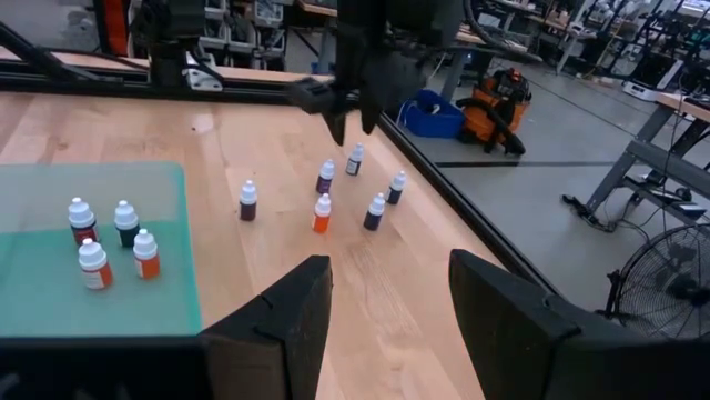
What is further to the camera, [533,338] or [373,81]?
[373,81]

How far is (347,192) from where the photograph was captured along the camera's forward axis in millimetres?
495

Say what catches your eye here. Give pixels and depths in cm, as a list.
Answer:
- tray [44,211]: 32.5 cm

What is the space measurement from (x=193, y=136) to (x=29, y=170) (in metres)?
0.233

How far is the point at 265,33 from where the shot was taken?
213.2 centimetres

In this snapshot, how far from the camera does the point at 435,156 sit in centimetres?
257.9

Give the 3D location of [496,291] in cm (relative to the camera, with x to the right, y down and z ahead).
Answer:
(3.0, 1.9, 7.7)

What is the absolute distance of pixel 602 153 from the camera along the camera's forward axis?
11.382 feet

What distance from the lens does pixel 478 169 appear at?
2.568m

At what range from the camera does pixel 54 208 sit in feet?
1.071

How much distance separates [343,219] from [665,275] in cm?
153.9

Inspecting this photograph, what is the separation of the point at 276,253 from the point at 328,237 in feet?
0.217

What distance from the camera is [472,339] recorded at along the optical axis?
0.089 meters

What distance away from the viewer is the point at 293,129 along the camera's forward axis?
1.996 ft

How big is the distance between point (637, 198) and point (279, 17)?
9.182 ft

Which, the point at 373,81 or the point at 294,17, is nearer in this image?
the point at 373,81

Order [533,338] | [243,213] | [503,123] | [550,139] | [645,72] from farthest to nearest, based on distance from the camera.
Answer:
[645,72], [550,139], [503,123], [243,213], [533,338]

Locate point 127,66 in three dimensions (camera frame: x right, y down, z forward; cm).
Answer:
(-40.6, -24.0, 62.5)
